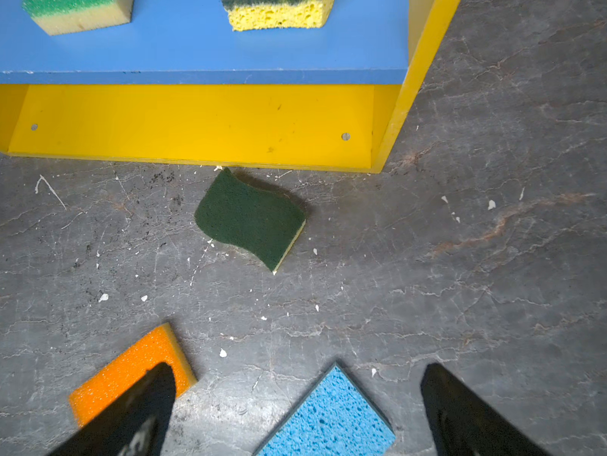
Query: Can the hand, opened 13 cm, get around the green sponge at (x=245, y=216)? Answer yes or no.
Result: Yes.
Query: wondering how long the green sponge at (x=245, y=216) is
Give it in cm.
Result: About 11.3 cm.
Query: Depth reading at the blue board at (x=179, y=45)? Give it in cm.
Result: About 18.3 cm.
